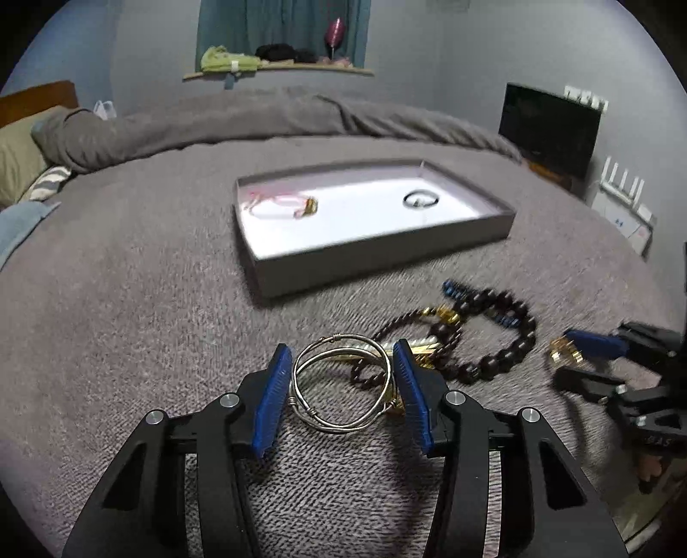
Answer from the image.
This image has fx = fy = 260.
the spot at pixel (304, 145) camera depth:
56.0 centimeters.
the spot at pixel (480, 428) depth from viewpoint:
6.1 centimeters.
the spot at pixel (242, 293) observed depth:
18.9 centimeters.
